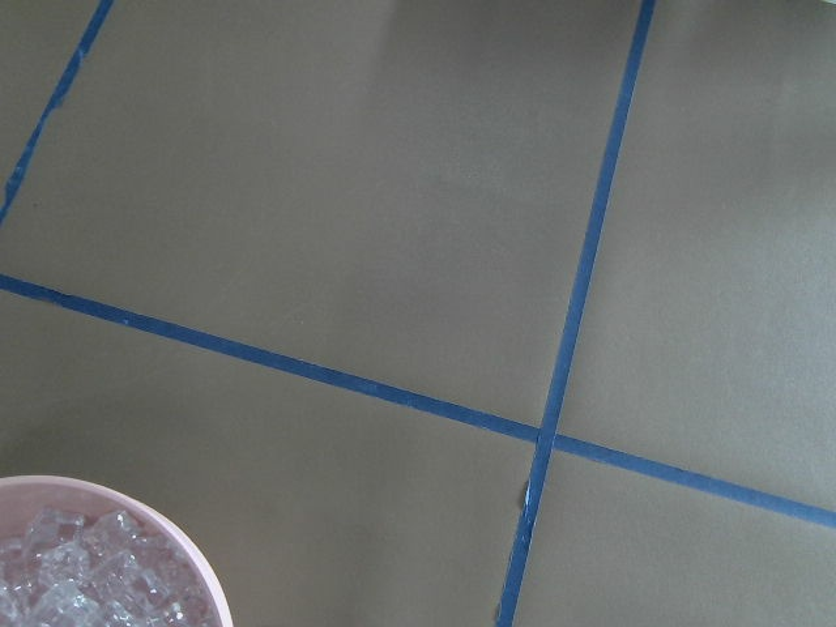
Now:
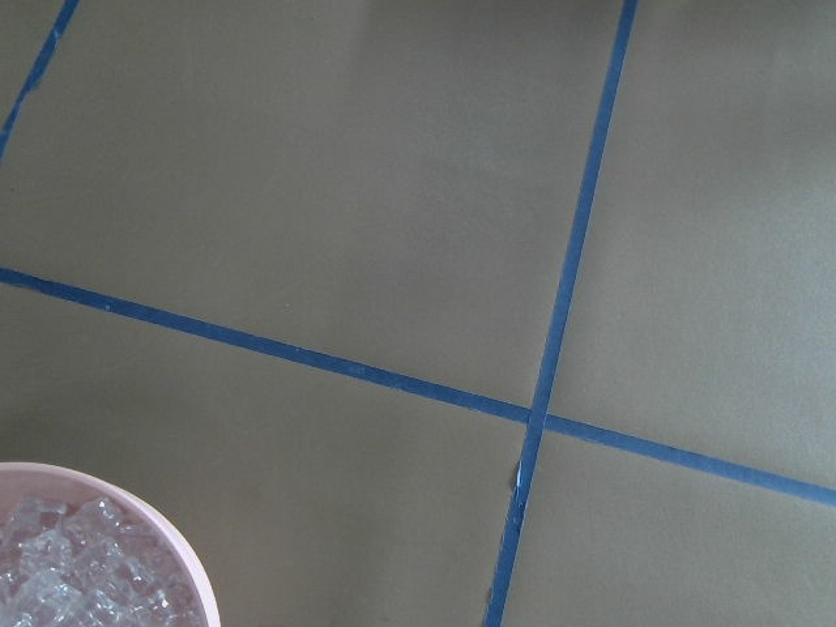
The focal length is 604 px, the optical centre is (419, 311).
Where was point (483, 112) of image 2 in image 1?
[496, 136]
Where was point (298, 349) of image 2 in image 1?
[312, 366]
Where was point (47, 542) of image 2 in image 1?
[66, 554]
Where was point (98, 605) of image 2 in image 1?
[115, 616]
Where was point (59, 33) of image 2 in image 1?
[83, 52]
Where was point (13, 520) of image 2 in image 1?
[33, 531]
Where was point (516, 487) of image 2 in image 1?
[525, 506]
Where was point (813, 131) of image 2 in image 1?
[818, 159]
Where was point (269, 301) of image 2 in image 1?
[285, 318]
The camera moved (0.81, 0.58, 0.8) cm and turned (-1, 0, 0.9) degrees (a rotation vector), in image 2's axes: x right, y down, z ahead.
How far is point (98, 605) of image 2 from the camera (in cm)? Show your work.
In image 1: (115, 616)
Lens distortion: small
Corrected for the turn = (115, 616) rotated by (1, 0, -0.9) degrees = (122, 608)
Shift in x = 122 - 98 = 24 px
Pixels from centre = 122 - 419 = -297 px
Depth = (focal length * move right - pixels from centre * move ahead) / shift = (604 * 0.81 - (-297) * 0.8) / 24 = (489.24 - (-237.6)) / 24 = 726.84 / 24 = 30.3 cm
